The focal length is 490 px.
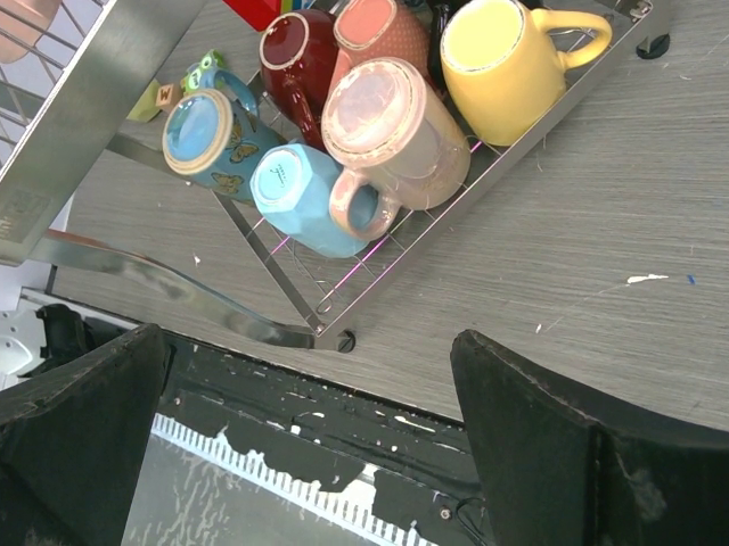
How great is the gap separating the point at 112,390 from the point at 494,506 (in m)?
0.09

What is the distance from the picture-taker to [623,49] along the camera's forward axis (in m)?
0.39

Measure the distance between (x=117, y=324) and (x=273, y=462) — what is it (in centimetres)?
32.5

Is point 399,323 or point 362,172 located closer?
point 362,172

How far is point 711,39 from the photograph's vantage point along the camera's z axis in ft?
1.39

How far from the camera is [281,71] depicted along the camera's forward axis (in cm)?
44.9

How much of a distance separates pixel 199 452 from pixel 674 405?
0.49 m

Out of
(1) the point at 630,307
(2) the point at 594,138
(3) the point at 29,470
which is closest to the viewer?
(3) the point at 29,470

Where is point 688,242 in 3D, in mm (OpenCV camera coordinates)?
(250, -23, 405)

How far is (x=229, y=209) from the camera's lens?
52.6 cm

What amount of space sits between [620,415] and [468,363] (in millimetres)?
54

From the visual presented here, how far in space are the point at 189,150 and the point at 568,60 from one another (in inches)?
12.59

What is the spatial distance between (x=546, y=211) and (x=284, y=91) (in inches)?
10.34

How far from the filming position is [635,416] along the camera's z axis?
0.08 meters

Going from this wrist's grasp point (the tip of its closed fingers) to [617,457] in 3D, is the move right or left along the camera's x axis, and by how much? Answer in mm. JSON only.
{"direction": "right", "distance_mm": 53}

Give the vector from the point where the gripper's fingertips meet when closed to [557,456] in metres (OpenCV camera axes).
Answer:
(0.051, 0.012, -0.060)

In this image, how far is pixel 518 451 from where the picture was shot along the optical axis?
0.10 meters

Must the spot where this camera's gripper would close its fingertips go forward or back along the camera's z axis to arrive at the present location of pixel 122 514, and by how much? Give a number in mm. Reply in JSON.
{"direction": "back", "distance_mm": 36}

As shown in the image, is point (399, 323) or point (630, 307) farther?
point (399, 323)

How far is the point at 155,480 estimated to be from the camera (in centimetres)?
59.9

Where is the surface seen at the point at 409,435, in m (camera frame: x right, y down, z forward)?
(0.042, 0.155, 0.474)

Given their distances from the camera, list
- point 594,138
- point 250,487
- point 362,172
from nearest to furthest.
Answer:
point 362,172, point 594,138, point 250,487

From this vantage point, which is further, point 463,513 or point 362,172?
point 463,513

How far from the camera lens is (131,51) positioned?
0.18 meters

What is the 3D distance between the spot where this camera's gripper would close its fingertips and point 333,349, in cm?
38.2

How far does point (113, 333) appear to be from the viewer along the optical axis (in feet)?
2.08

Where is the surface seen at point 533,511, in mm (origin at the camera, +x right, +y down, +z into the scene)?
(32, 46, 97)
